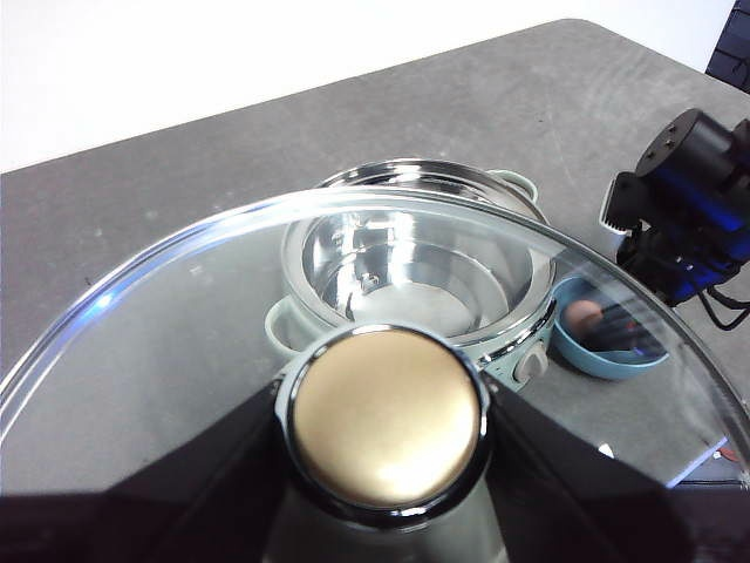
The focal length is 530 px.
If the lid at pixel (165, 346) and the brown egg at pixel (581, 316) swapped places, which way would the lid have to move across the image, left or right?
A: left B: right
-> B
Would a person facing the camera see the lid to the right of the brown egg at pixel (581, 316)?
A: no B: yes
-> B
